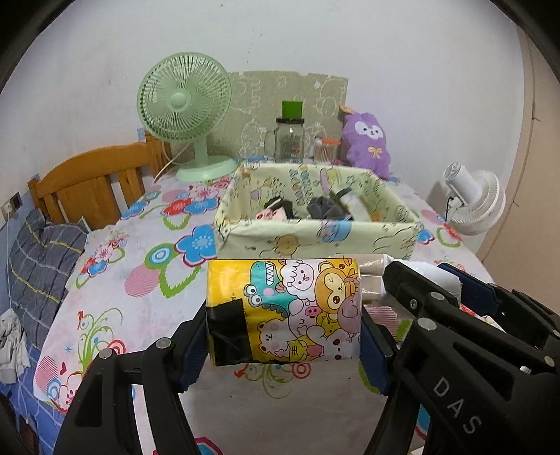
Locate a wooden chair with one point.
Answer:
(91, 186)

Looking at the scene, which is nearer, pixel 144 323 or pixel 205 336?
pixel 205 336

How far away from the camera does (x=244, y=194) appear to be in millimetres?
279

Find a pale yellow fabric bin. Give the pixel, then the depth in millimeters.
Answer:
(315, 242), 182 millimeters

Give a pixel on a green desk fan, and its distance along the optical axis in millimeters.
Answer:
(186,105), 341 millimeters

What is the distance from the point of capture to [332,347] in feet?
0.30

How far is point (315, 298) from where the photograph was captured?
98 millimetres

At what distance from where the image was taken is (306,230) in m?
0.17

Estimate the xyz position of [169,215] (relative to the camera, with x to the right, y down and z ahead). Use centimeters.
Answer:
(-21.6, -5.7, 37.0)

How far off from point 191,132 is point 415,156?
2.490 ft

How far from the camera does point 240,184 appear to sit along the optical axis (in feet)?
0.85

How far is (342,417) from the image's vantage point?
0.13m

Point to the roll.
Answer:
(434, 277)

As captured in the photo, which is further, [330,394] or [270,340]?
[330,394]

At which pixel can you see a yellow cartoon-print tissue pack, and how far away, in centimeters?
(284,312), 9.5 centimeters

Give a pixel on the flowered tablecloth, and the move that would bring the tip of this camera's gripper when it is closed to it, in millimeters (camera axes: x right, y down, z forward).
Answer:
(140, 280), offset (-191, 14, 113)

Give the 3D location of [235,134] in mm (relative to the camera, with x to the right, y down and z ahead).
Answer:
(-146, -345, 599)

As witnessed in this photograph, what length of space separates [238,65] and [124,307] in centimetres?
65.6

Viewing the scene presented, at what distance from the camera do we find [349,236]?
0.18 m

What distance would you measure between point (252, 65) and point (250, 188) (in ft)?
1.54

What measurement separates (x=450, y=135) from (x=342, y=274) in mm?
935

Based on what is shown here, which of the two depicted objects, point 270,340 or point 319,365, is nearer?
point 270,340

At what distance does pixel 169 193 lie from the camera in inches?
17.50
